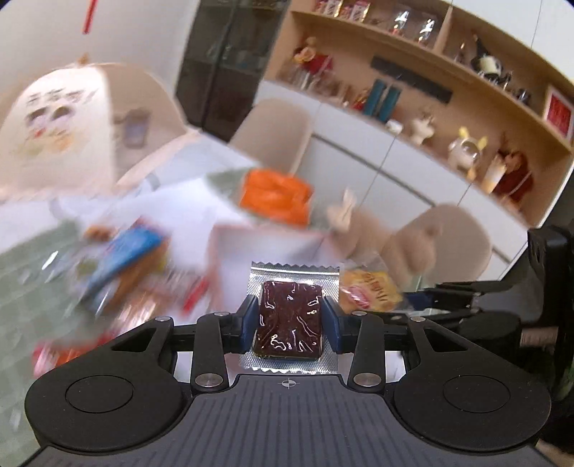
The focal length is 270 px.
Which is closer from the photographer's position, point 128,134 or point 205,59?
point 128,134

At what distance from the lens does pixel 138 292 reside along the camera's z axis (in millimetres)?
296

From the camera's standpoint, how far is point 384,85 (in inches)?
43.84

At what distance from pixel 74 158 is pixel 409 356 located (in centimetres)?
56.1

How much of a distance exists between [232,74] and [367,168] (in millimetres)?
980

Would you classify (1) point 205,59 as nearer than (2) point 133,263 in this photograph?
No

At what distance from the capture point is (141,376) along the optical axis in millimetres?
57

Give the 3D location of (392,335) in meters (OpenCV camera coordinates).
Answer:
(0.036, 0.034, 0.084)

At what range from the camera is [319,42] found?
123.0cm

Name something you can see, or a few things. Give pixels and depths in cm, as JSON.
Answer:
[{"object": "foil-sealed dark brown snack", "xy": [290, 316], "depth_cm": 12.7}]

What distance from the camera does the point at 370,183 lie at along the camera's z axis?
1.21 metres

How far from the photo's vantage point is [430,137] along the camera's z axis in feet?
3.82

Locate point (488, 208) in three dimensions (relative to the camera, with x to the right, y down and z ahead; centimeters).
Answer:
(89.1, -13.0, 94.5)

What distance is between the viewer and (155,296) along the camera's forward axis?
0.30 m

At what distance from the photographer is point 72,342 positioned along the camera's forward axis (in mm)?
216

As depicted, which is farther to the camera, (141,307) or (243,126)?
(243,126)

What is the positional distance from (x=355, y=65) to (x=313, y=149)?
0.56 m

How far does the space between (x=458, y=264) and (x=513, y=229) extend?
0.53 metres
